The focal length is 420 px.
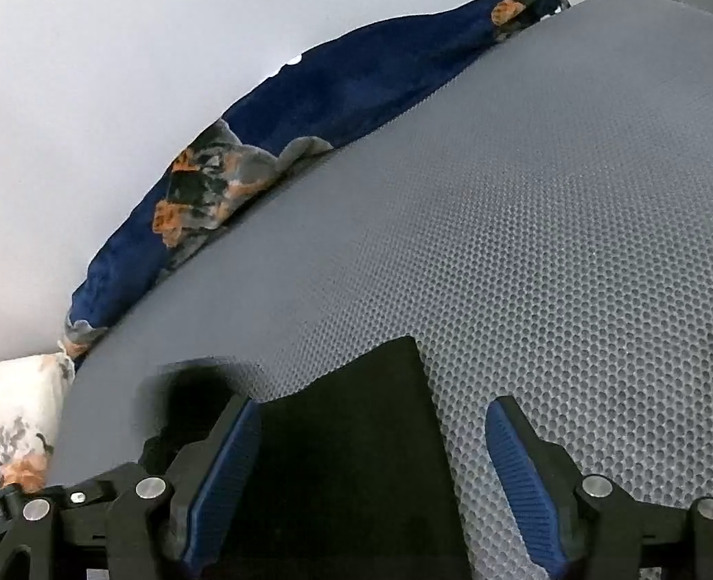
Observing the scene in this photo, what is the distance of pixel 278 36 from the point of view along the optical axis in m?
0.503

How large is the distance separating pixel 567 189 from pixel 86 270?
820 mm

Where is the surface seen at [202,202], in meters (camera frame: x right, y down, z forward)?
(-0.215, -0.122, 0.556)

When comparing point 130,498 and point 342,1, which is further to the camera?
point 342,1

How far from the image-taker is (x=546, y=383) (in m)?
0.201

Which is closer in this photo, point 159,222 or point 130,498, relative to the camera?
point 130,498

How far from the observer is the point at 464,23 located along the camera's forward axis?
1.443 feet

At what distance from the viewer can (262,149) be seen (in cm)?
50.4

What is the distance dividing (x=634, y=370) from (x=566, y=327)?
0.157 feet

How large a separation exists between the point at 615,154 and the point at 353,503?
0.295 m

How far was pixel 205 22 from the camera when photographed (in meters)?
0.478

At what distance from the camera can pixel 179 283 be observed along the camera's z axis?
1.924 feet

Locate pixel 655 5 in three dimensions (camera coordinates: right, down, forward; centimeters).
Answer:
(35.2, -34.3, 32.2)

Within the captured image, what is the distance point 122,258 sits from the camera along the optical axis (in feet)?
1.958

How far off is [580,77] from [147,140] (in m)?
0.598

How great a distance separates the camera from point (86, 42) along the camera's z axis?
45.7 cm

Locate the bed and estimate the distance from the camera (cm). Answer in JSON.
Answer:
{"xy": [649, 273], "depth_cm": 19.6}

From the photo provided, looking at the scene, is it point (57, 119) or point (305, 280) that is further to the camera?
point (57, 119)
